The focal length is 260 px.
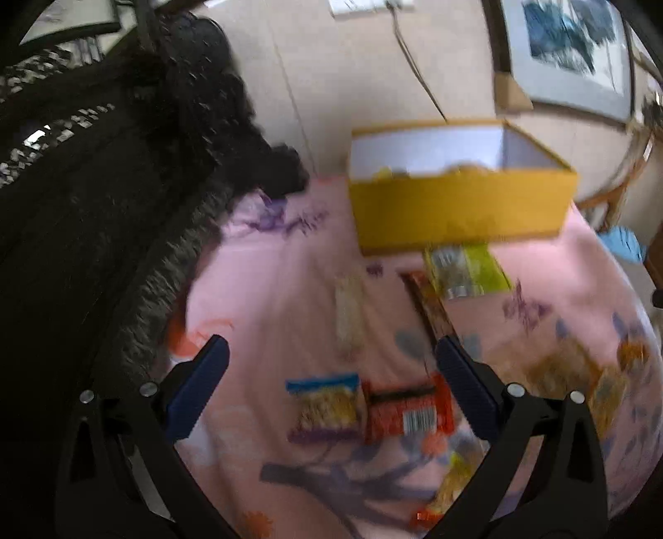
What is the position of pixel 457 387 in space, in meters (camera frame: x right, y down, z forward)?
(0.051, 0.050, 0.086)

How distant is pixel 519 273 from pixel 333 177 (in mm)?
439

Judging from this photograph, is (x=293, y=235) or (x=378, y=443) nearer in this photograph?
(x=378, y=443)

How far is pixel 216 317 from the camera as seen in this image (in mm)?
331

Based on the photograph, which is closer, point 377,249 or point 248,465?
point 248,465

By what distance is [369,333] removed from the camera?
0.887 feet

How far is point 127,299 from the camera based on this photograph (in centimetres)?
25.0

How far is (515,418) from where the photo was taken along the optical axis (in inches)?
1.94

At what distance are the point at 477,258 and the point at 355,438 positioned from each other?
249 mm

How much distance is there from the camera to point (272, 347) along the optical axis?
28.4 centimetres

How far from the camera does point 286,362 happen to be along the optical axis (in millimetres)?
266

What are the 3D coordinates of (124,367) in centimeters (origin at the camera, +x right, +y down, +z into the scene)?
(-23.9, 12.1, 20.4)

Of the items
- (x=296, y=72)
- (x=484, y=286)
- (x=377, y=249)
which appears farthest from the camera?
(x=296, y=72)

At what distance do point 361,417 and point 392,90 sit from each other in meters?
0.573

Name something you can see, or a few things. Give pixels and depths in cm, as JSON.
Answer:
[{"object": "yellow box", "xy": [460, 207], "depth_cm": 27.0}]

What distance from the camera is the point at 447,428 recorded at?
0.565 feet

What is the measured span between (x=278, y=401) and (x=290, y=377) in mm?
31

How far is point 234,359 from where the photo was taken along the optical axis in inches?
11.05
